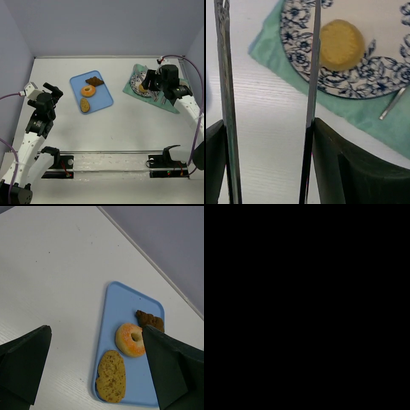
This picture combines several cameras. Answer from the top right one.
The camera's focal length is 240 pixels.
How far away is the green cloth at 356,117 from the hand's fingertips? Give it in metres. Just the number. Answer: 0.211
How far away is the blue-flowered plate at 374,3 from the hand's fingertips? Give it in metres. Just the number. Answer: 0.264
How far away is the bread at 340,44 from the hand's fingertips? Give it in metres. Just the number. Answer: 0.186
